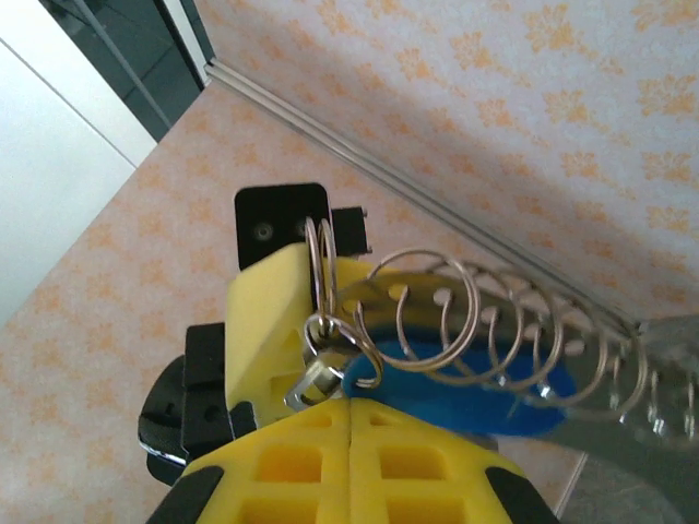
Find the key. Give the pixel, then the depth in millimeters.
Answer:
(481, 399), 97 millimeters

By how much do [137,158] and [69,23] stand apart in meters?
0.707

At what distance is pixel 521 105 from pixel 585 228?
9.30 inches

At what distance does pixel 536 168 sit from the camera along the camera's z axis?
1.894 ft

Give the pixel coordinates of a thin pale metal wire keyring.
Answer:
[319,257]

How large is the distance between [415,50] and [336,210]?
0.409 meters

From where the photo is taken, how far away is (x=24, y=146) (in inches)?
71.49

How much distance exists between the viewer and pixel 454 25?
45.6 cm

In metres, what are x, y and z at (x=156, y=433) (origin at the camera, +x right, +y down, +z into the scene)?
(-0.101, 0.090, 0.217)

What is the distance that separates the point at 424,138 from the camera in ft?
2.202

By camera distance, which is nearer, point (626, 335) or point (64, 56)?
point (626, 335)

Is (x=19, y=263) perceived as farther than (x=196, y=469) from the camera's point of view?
Yes

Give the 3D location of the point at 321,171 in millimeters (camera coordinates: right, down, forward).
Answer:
(-63, -168, 832)

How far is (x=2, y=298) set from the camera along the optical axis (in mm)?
2160

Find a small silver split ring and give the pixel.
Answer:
(341, 347)

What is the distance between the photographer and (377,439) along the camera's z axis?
0.072m

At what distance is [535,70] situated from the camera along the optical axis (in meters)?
0.445

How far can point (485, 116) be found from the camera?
55.0 centimetres

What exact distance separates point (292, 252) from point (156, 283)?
76.2 centimetres

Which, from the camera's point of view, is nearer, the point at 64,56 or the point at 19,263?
the point at 64,56
